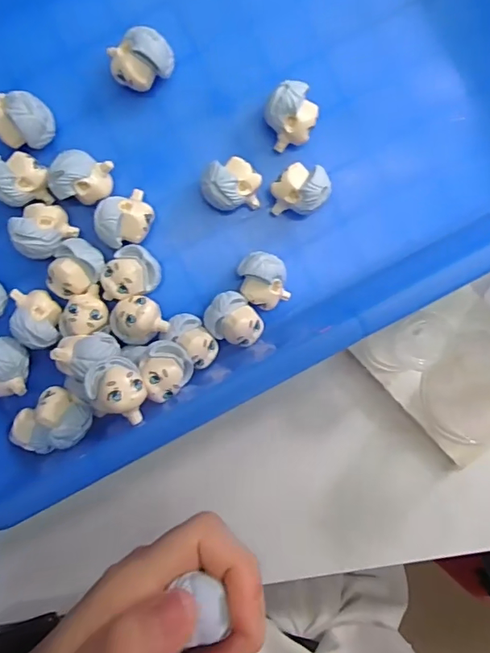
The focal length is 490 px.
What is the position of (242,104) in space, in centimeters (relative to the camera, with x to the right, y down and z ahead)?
(-0.1, -10.9, 24.5)

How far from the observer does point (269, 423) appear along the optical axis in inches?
10.28

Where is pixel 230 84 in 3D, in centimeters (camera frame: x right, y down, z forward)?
(-0.7, -11.8, 24.3)

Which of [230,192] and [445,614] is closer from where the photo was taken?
[230,192]

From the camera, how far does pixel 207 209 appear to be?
9.75 inches

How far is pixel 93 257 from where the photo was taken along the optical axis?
23.0 centimetres

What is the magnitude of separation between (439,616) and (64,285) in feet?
2.886

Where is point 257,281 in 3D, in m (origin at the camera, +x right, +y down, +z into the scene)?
(0.006, -0.021, 0.233)

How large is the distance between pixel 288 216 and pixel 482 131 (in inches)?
4.16

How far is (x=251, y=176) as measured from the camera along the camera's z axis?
23.2 cm

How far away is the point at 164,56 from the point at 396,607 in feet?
1.395

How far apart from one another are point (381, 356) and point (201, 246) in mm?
109

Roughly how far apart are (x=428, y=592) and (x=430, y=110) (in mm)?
835

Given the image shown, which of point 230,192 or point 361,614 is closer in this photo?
point 230,192

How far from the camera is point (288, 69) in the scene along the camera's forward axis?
0.243 metres

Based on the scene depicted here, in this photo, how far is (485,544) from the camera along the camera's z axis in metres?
0.277

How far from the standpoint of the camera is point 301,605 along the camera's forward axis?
0.361m

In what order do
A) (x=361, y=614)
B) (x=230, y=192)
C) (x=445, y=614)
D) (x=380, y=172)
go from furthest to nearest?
(x=445, y=614), (x=361, y=614), (x=380, y=172), (x=230, y=192)

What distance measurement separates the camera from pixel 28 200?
0.752 ft

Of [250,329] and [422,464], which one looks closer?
[250,329]

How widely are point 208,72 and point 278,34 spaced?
1.49 inches

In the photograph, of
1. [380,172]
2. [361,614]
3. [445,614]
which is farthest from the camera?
[445,614]

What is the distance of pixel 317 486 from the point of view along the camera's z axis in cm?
27.6
